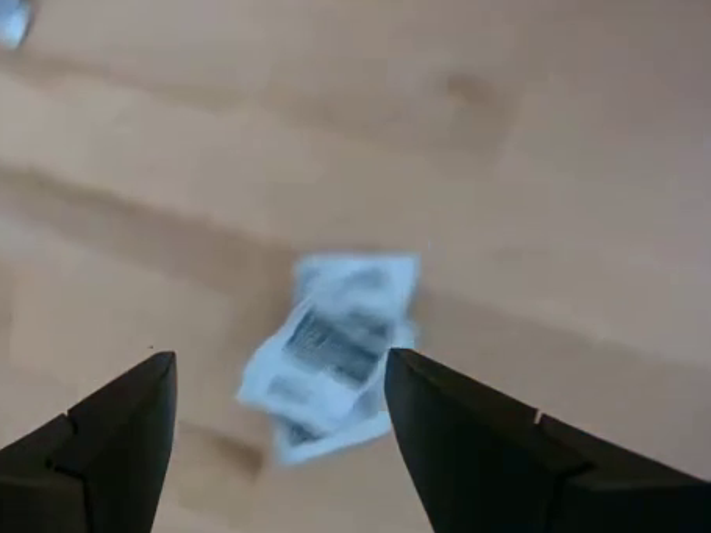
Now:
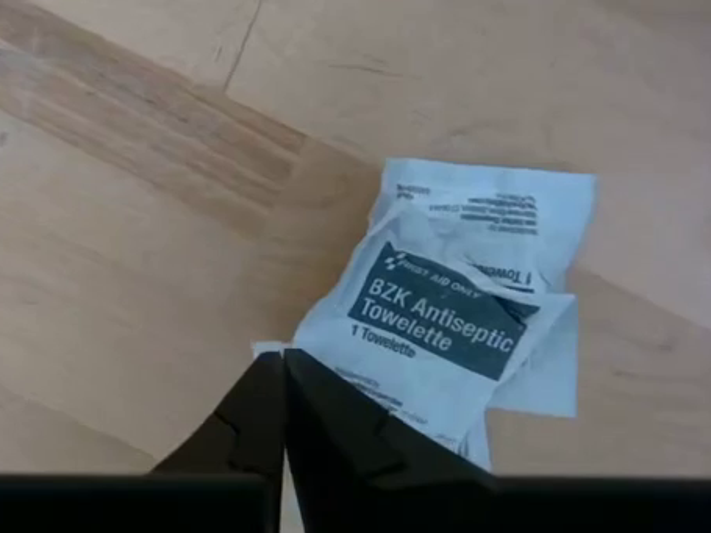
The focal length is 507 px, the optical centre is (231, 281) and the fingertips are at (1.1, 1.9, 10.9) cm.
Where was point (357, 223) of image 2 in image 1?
[286, 283]
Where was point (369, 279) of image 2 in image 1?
[298, 327]
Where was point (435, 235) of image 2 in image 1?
[334, 300]
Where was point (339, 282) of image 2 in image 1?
[281, 327]
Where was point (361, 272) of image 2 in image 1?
[294, 324]
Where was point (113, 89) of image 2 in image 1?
[150, 227]
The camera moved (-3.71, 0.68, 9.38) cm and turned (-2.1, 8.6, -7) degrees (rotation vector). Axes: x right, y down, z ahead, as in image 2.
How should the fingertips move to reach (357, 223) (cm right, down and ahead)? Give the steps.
In image 1: (286, 283)
Lens distortion: small
Corrected for the turn = (286, 283) rotated by (2.1, -8.6, 7) degrees = (210, 266)
Disparity in x = 210 - 357 = -147 px
Pixels from centre = 210 - 231 = -21 px
Depth = (focal length * move right - pixels from centre * move ahead) / disparity = (507 * (-3.71) - (-21) * 9.38) / (-147) = (-1880.97 - (-196.98)) / (-147) = -1683.99 / (-147) = 11.5 cm
Right of the camera = (x - centre x) * depth / focal length = (357 - 231) * 11.5 / 507 = 2.9 cm
Down from the camera = (y - centre y) * depth / focal length = (223 - 281) * 11.5 / 507 = -1.3 cm
From the fingertips = (right, down, depth) - fingertips = (2.9, -1.3, 11.5) - (1.1, 1.9, 10.9) = (1.8, -3.2, 0.6) cm
Would closing now pinch that exact spot? no
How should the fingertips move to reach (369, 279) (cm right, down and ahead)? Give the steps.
In image 1: (298, 327)
Lens distortion: small
Corrected for the turn = (298, 327) rotated by (2.1, -8.6, 7) degrees = (217, 311)
Disparity in x = 217 - 369 = -152 px
Pixels from centre = 217 - 231 = -14 px
Depth = (focal length * move right - pixels from centre * move ahead) / disparity = (507 * (-3.71) - (-14) * 9.38) / (-152) = (-1880.97 - (-131.32)) / (-152) = -1749.65 / (-152) = 11.5 cm
Right of the camera = (x - centre x) * depth / focal length = (369 - 231) * 11.5 / 507 = 3.1 cm
Down from the camera = (y - centre y) * depth / focal length = (279 - 281) * 11.5 / 507 = 0.0 cm
From the fingertips = (right, down, depth) - fingertips = (3.1, 0.0, 11.5) - (1.1, 1.9, 10.9) = (2.0, -1.9, 0.6) cm
Would closing now pinch that exact spot? maybe
